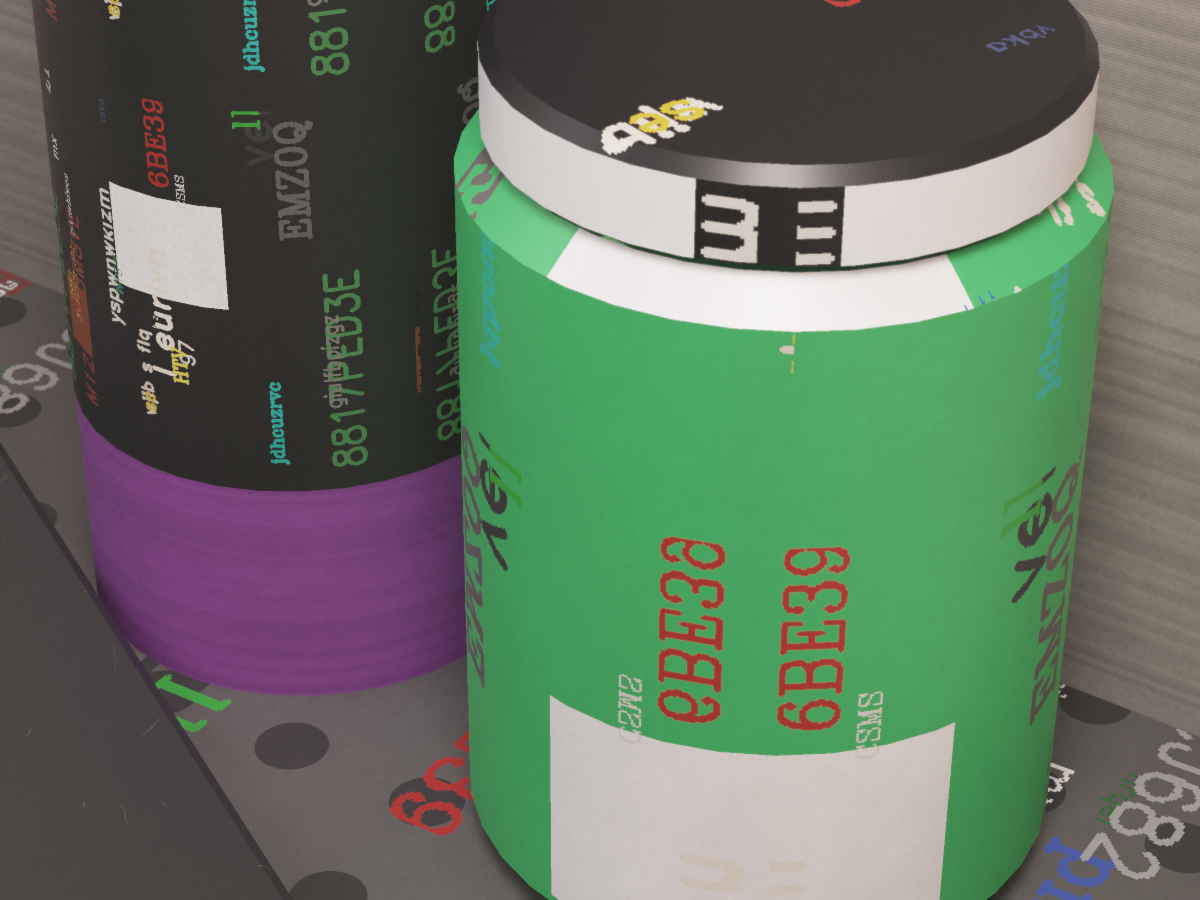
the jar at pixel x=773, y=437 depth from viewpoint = 0.375 m
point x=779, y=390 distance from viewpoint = 0.371 m
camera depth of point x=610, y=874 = 0.423 m
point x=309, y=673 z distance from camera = 0.482 m
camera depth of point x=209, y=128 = 0.429 m
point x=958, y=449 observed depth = 0.382 m
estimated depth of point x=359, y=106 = 0.429 m
